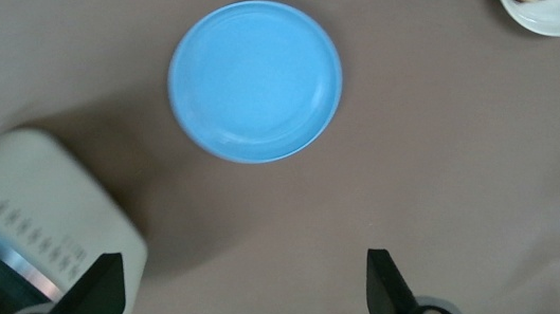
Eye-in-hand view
Q1. What's the distance from the claw tips to the toaster @ 28,211? Answer in inches.
A1. ~12.5 inches

